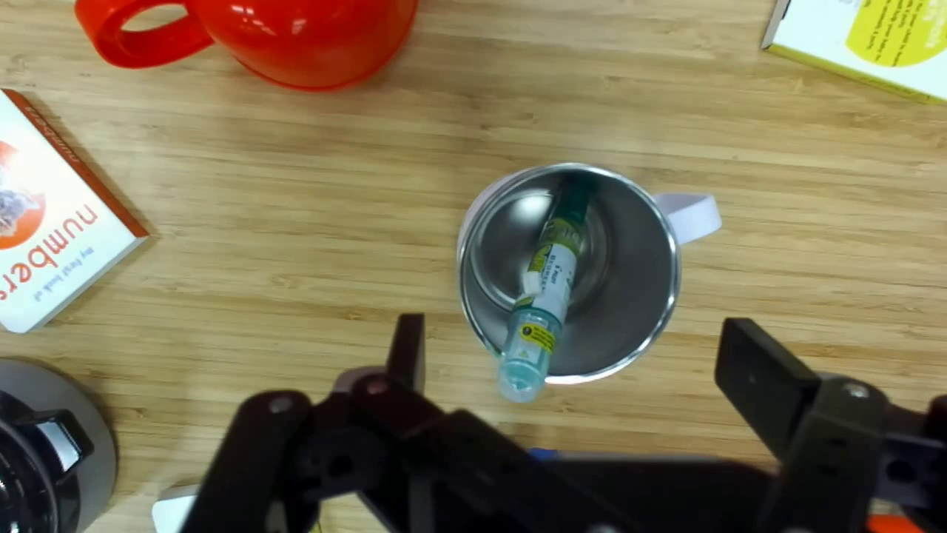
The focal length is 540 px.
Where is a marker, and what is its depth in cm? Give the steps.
Location: (547, 277)
Opposite edges: (522, 284), (569, 298)
Size in pixels = sqrt((569 - 522)^2 + (298 - 284)^2) = 49 px
Physical size: about 2.1 cm
Depth = focal length * physical size / size in pixels = 540 * 2.1 / 49 = 23.1 cm
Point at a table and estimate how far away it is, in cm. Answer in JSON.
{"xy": [259, 289], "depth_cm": 31.0}
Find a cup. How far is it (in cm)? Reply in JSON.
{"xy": [621, 311], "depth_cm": 24.9}
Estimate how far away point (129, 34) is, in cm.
24.1
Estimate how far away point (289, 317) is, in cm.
31.3
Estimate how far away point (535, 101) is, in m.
0.296
